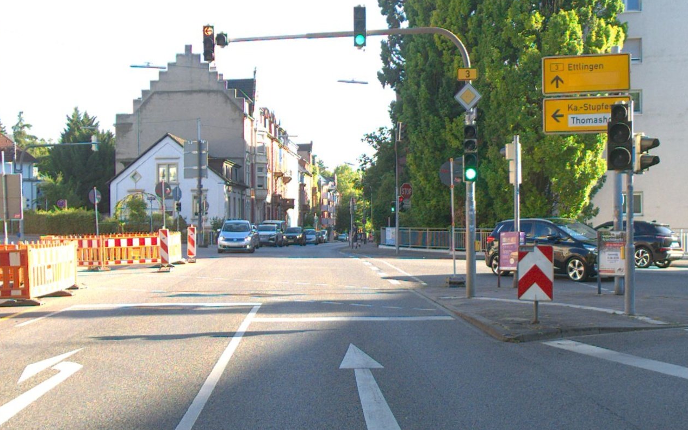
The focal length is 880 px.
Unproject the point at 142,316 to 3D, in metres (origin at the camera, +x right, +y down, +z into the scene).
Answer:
(-3.41, 1.64, 14.96)

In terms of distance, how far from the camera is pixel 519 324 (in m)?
12.6

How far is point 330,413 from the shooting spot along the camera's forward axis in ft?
23.8

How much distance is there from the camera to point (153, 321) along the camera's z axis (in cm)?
1423

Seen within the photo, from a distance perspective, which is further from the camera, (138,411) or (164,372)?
(164,372)

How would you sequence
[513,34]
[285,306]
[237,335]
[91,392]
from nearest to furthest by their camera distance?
[91,392], [237,335], [285,306], [513,34]

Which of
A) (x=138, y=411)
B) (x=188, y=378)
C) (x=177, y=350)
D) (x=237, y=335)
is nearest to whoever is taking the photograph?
(x=138, y=411)

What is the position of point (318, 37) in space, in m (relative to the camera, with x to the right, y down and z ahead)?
(-0.56, -3.80, 19.81)

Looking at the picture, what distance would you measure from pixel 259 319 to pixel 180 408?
6.92m

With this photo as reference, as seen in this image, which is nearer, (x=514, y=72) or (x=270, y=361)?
(x=270, y=361)

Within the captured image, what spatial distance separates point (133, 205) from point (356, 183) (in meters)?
18.9

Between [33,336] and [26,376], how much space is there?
3.70m

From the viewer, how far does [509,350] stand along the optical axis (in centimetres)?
1085

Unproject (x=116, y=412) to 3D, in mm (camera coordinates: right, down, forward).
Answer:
(-1910, 1580, 7426)

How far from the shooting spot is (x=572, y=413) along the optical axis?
24.1 feet

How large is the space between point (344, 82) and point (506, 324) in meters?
32.8

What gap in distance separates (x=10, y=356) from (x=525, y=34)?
116 feet

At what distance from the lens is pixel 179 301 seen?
707 inches

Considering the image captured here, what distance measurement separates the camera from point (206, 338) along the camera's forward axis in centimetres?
1213

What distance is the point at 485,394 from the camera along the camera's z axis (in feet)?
26.7

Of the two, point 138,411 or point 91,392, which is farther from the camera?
point 91,392

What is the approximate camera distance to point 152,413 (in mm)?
7361

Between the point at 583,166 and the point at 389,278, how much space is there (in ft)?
66.4
